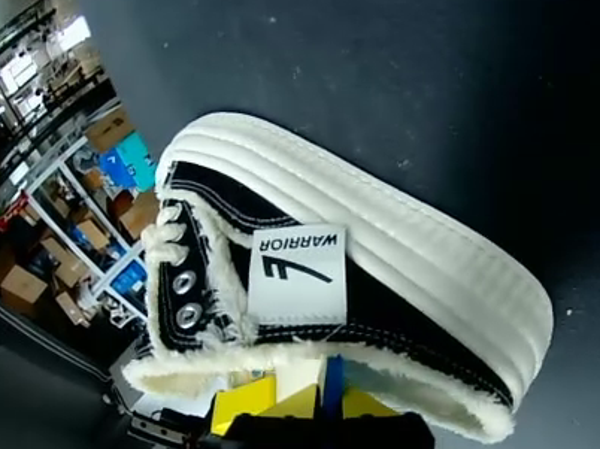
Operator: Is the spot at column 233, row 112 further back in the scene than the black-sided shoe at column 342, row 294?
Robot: yes
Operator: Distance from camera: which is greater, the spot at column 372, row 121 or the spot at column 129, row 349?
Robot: The spot at column 129, row 349, I'd say.
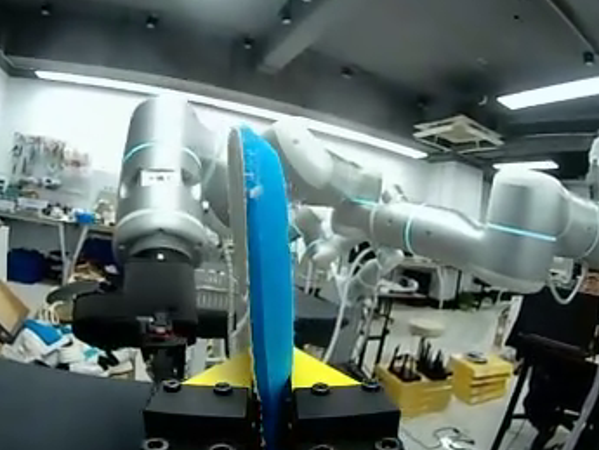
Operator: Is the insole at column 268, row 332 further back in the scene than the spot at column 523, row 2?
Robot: no
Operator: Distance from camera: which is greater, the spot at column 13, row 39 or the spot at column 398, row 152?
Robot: The spot at column 398, row 152, I'd say.
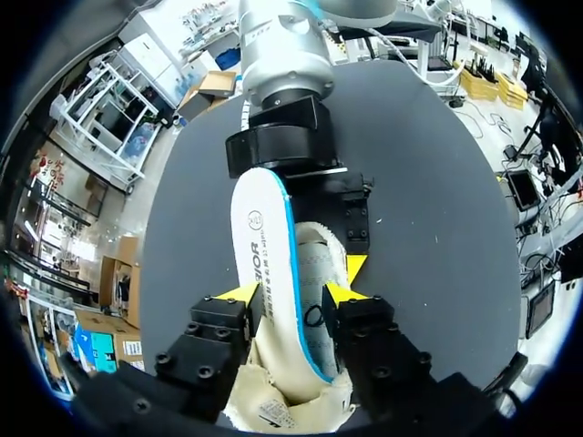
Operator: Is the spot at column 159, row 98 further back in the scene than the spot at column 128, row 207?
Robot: yes
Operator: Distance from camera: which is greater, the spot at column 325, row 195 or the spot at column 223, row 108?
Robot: The spot at column 223, row 108, I'd say.
